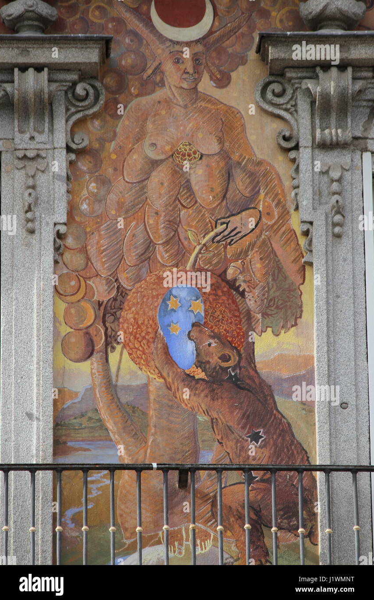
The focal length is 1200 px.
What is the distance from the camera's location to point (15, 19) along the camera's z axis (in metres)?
8.61

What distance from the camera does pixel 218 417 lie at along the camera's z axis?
8351mm

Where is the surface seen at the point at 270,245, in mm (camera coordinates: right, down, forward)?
(600, -389, 8602)

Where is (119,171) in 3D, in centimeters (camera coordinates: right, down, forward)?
(-49, -94, 869)

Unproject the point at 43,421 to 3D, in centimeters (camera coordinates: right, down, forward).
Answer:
(-98, 83, 818)

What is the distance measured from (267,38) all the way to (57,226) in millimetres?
2024

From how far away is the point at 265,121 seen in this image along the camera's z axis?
8.79m

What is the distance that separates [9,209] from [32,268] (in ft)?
1.55

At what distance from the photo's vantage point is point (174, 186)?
8688mm

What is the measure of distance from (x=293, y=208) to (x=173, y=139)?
1.01m

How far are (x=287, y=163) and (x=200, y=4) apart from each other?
54.4 inches

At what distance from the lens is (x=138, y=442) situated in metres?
8.30

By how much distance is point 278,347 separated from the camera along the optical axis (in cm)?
845

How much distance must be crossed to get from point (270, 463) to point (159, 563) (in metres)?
1.03

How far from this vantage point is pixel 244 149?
876 cm

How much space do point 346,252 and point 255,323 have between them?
0.82m

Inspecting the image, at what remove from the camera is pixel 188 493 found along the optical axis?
822 centimetres

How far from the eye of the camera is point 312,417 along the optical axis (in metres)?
8.36
